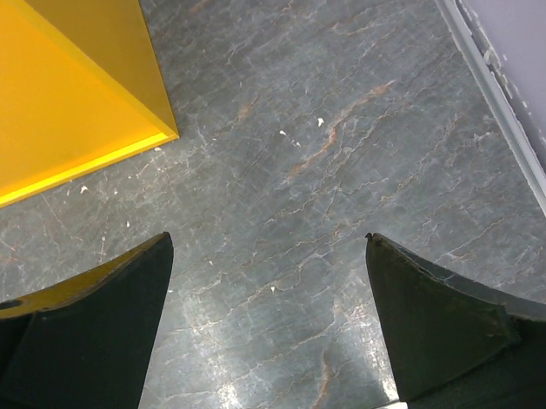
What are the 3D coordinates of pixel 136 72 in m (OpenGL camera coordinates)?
(-0.144, 0.139, -0.356)

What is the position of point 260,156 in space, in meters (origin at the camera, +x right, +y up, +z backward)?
(-0.015, 0.058, -0.414)

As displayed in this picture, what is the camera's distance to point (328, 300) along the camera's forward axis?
378 mm

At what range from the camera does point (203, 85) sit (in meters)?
0.440

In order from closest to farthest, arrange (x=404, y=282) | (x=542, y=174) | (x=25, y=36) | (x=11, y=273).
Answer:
1. (x=404, y=282)
2. (x=25, y=36)
3. (x=542, y=174)
4. (x=11, y=273)

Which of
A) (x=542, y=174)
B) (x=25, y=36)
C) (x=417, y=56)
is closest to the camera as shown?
(x=25, y=36)

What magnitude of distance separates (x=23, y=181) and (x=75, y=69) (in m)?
0.225

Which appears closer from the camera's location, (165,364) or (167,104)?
(165,364)

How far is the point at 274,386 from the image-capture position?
371 mm

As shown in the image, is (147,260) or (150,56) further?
(150,56)

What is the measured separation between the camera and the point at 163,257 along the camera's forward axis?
0.453 feet

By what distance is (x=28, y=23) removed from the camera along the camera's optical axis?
0.736 ft

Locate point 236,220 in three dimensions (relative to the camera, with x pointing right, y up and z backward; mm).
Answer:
(-43, -20, -406)

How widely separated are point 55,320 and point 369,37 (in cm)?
45.1

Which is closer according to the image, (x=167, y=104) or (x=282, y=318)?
(x=282, y=318)

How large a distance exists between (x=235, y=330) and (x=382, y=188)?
0.234 metres

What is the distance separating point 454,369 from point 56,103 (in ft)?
1.179

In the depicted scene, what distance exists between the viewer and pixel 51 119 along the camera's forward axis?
32.7cm

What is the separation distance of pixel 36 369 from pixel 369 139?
0.387m

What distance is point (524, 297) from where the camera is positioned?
0.353 meters

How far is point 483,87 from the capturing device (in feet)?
1.287

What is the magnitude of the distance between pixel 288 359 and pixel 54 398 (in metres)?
0.335

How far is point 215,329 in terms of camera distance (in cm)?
38.9
